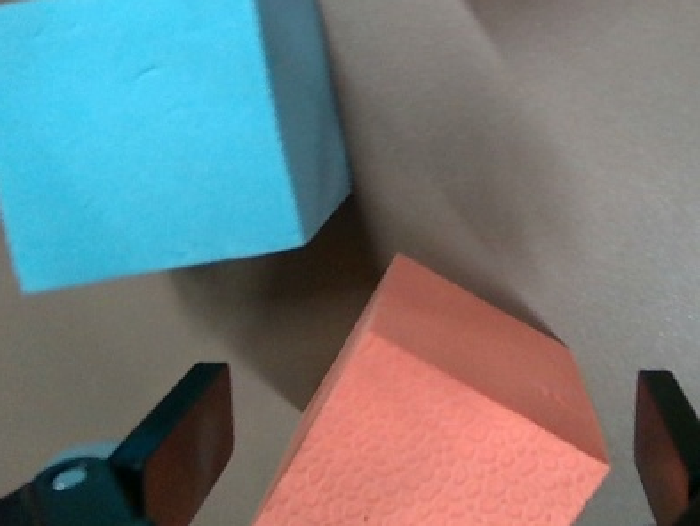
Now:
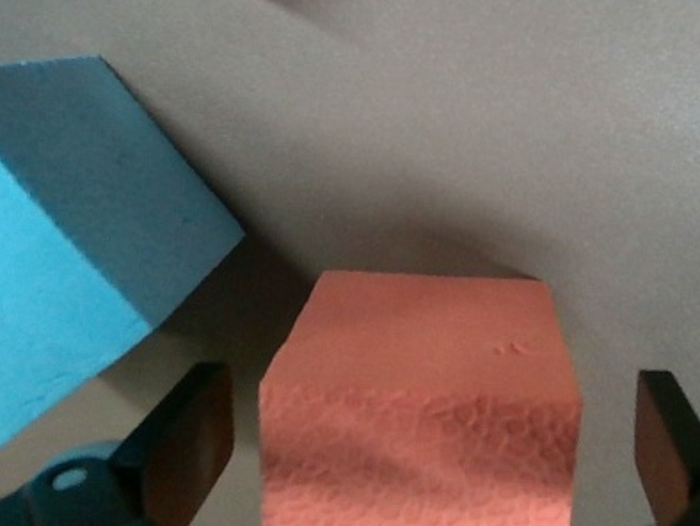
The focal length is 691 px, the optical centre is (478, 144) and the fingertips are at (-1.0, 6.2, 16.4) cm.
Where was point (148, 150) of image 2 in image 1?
[322, 88]
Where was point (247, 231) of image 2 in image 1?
[353, 190]
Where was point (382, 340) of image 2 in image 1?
[454, 340]
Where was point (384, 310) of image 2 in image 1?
[452, 312]
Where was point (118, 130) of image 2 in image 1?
[313, 61]
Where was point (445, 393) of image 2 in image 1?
[504, 407]
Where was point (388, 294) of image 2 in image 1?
[452, 299]
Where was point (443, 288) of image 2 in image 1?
[495, 317]
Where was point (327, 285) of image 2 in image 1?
[402, 266]
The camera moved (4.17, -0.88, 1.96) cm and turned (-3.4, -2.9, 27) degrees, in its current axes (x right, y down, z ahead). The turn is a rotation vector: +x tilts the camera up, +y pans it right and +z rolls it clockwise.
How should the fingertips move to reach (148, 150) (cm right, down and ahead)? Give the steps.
In image 1: (322, 88)
Lens distortion: small
Corrected for the turn = (322, 88) rotated by (3.4, 2.9, -27) degrees = (339, 117)
Parallax in x = 339 - 148 = 191 px
Pixels from centre = 339 - 478 = -139 px
Depth = (focal length × move right - pixels from centre × move ahead) / parallax = (691 × 4.17 - (-139) × 1.96) / 191 = (2881.47 - (-272.44)) / 191 = 3153.91 / 191 = 16.5 cm
Right of the camera = (x - centre x) × depth / focal length = (148 - 478) × 16.5 / 691 = -7.9 cm
Down from the camera = (y - centre y) × depth / focal length = (150 - 144) × 16.5 / 691 = 0.1 cm
Offset = (right, down, depth) - fingertips = (-7.9, 0.1, 16.5) - (-1.0, 6.2, 16.4) = (-6.9, -6.1, 0.1) cm
Between the fingers? no
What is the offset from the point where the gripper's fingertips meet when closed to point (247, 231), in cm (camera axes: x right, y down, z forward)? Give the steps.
In image 1: (353, 190)
Lens distortion: small
Corrected for the turn = (353, 190) rotated by (3.4, 2.9, -27) degrees = (413, 193)
Parallax in x = 413 - 247 = 166 px
Pixels from centre = 413 - 478 = -65 px
Depth = (focal length × move right - pixels from centre × move ahead) / parallax = (691 × 4.17 - (-65) × 1.96) / 166 = (2881.47 - (-127.4)) / 166 = 3008.87 / 166 = 18.1 cm
Right of the camera = (x - centre x) × depth / focal length = (247 - 478) × 18.1 / 691 = -6.1 cm
Down from the camera = (y - centre y) × depth / focal length = (231 - 144) × 18.1 / 691 = 2.3 cm
Offset = (right, down, depth) - fingertips = (-6.1, 2.3, 18.1) - (-1.0, 6.2, 16.4) = (-5.1, -3.9, 1.7) cm
Between the fingers? no
